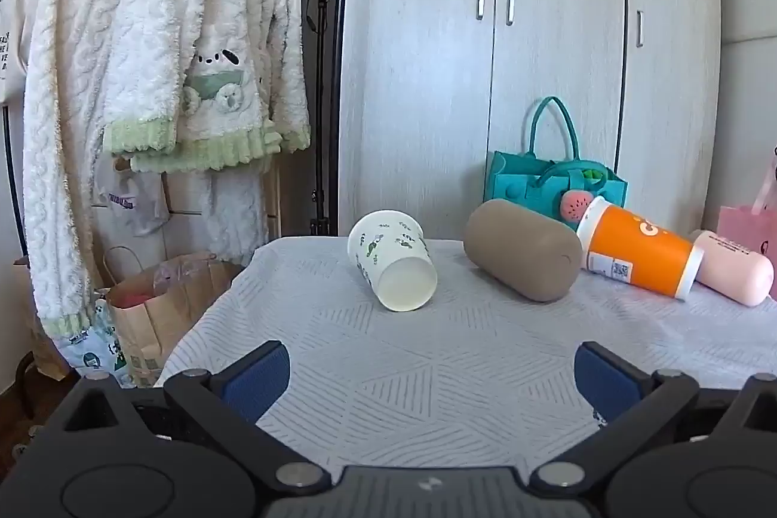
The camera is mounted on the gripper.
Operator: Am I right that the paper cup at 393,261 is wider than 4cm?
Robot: Yes
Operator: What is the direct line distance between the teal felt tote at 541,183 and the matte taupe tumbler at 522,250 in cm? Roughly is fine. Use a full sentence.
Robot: Taking depth into account, the teal felt tote at 541,183 and the matte taupe tumbler at 522,250 are 50cm apart.
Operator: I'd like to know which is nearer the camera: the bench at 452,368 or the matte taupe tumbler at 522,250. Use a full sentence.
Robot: In this photo, of the bench at 452,368 and the matte taupe tumbler at 522,250, the one closer to the camera is the bench.
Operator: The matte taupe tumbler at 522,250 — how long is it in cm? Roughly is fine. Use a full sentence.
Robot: The estimate for the length of the matte taupe tumbler at 522,250 is 12cm.
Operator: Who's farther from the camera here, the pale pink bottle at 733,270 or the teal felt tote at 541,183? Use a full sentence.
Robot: Between the pale pink bottle at 733,270 and the teal felt tote at 541,183, the object deeper in the scene is the teal felt tote.
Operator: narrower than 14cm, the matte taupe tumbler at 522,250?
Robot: Yes
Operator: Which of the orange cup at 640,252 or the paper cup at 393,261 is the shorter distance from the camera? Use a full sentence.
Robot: Between the orange cup at 640,252 and the paper cup at 393,261, the one more in the foreground is the paper cup.
